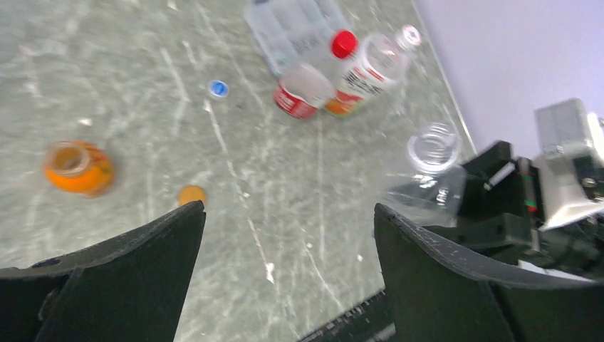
The red-labelled bottle near <303, 92> is located 36 cm from the end effector's fingertips.
In the photo, the squat orange bottle near <77, 167> is found to the left of the gripper.
To center on the blue cap near <218, 88>, the arm must translate left.
From the end effector fingertips to the red cap near <343, 43> it is 29 cm.
To line the gripper up with the white-labelled bottle near <367, 72>, it needs to move 10 cm right.
The camera is separated from the blue cap near <218, 88> by 53 cm.
